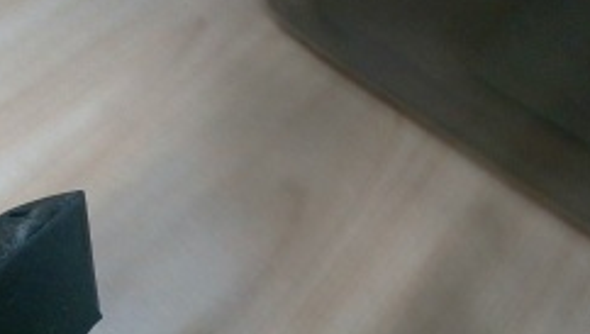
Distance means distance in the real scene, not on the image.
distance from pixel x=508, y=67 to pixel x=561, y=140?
0.029 m
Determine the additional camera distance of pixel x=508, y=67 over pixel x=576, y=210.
0.025 m
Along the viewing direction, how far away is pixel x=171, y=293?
0.127 m
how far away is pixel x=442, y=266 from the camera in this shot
0.134 m
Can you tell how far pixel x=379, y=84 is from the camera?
0.164 m
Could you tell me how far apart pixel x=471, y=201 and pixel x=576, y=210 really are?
0.029 m
